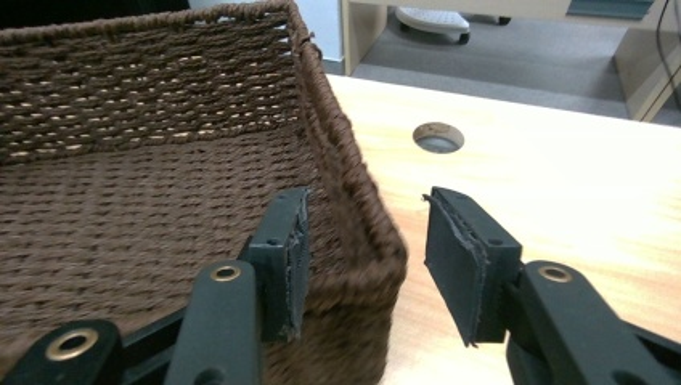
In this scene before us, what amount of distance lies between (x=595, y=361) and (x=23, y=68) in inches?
15.36

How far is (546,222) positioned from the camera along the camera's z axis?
26.7 centimetres

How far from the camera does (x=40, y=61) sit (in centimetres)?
27.9

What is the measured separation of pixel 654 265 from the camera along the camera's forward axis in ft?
0.78

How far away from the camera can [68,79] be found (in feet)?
0.95

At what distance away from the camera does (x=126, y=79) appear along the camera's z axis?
29.7 cm

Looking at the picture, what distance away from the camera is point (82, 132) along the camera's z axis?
316mm

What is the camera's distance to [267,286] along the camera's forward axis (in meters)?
0.07

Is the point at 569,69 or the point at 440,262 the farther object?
the point at 569,69

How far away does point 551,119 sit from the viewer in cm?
35.5

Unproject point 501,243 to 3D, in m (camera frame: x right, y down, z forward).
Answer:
(0.034, 0.011, 0.072)

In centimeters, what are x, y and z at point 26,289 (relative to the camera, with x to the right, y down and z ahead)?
(-20.7, 6.4, 22.9)

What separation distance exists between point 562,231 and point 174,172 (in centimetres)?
31.9

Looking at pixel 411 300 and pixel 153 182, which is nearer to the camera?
pixel 411 300

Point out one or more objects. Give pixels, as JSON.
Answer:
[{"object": "end wall", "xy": [352, 199]}]

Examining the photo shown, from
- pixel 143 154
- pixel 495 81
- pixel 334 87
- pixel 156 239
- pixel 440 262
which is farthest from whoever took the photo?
pixel 495 81

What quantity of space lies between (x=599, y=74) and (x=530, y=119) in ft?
5.02

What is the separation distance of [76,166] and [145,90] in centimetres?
9.6
